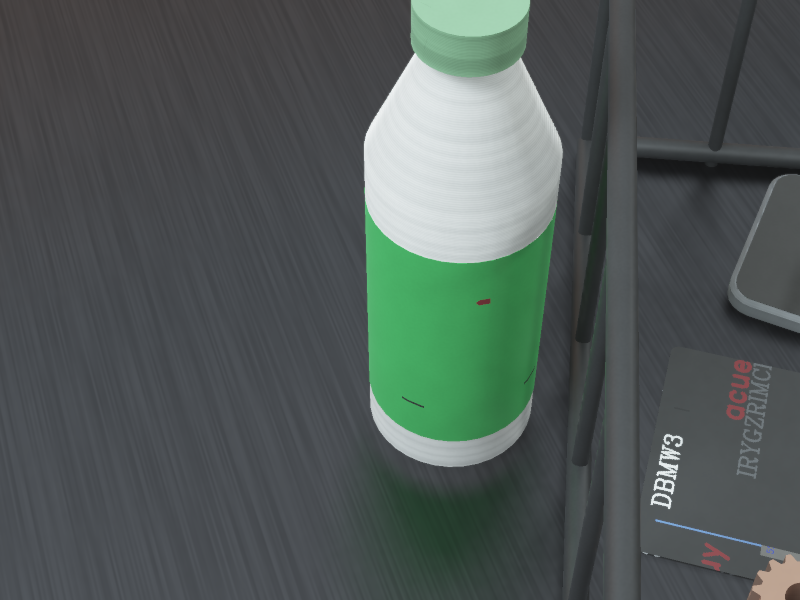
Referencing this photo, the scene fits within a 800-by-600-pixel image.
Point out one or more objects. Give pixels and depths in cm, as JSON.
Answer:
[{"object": "bottle", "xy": [459, 235], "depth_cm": 37.7}]

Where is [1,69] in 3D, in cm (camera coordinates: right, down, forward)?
(-17.0, -9.8, 59.3)

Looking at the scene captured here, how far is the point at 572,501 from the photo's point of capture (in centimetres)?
44.5

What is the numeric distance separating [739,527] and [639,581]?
0.160 meters

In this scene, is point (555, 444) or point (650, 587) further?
point (555, 444)

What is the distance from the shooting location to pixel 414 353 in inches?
16.61

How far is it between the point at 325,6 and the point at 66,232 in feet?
0.547

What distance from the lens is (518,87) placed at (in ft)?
1.193

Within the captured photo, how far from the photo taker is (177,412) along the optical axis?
18.80 inches

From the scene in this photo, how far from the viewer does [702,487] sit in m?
0.457

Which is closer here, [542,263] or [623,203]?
[623,203]

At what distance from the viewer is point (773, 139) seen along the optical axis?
1.856 feet

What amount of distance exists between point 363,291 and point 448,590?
0.126 m

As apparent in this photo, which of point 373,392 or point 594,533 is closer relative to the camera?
point 594,533

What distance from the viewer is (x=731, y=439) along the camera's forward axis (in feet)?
1.541

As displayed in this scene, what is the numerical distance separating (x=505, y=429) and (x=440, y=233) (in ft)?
0.337

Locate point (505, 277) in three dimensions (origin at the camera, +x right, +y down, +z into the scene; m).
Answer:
(0.030, -0.006, 0.394)

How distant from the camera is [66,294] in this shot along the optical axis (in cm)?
51.2
